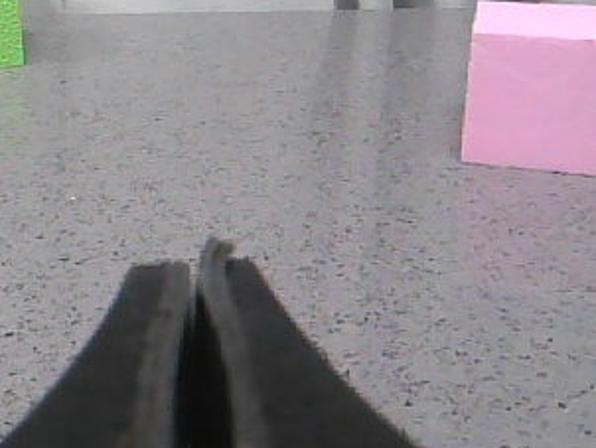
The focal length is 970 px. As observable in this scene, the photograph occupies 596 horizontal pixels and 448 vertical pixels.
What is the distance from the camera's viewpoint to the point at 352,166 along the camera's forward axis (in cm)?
43.0

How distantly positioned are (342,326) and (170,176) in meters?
0.13

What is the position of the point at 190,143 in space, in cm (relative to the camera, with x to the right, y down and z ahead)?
(-5.0, -3.8, 45.1)

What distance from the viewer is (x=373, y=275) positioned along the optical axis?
0.34 metres

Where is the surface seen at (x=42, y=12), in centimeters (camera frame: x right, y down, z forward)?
(-18.3, -15.0, 66.9)

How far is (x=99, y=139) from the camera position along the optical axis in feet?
1.49

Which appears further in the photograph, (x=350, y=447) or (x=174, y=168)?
(x=174, y=168)

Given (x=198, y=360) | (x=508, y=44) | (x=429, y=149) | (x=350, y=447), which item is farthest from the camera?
(x=429, y=149)

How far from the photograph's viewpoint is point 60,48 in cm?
59.8

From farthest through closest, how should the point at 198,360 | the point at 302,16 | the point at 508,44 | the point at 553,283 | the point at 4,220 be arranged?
the point at 302,16
the point at 508,44
the point at 4,220
the point at 553,283
the point at 198,360

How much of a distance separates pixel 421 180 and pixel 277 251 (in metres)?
0.09

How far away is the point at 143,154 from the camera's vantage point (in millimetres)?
438

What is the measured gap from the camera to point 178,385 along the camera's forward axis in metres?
0.10

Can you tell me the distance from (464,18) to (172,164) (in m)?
0.32

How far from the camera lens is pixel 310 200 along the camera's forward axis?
39.7 centimetres

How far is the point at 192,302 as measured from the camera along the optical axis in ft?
0.38

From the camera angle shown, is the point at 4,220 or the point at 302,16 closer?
the point at 4,220

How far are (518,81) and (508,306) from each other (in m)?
0.12

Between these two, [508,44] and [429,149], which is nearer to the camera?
[508,44]

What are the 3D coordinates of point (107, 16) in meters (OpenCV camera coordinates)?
(-0.136, -0.148, 0.674)

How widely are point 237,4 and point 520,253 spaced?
1.277ft

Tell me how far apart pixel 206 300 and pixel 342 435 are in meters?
0.03

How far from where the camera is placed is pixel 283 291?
330mm
